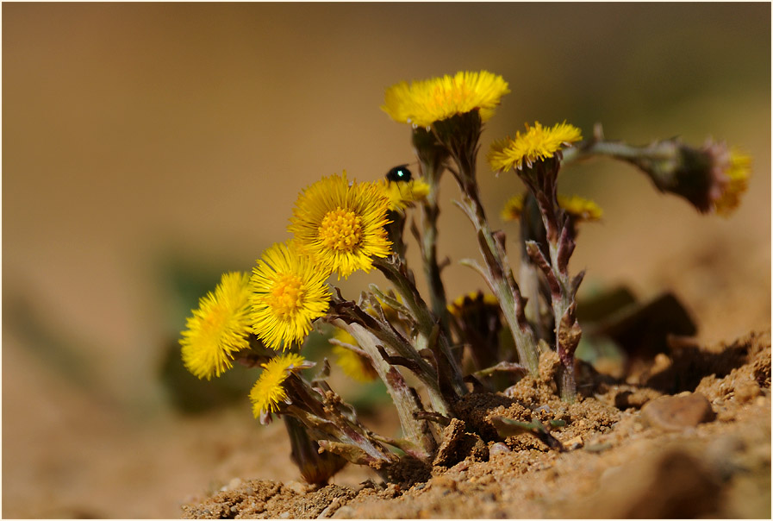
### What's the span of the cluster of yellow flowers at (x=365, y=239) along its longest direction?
roughly 14 centimeters

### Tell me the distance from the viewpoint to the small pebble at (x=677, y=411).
roughly 18 centimeters

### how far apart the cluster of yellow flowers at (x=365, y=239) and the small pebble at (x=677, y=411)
roughly 8 centimeters

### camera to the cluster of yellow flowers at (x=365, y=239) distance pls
roughly 19 centimeters

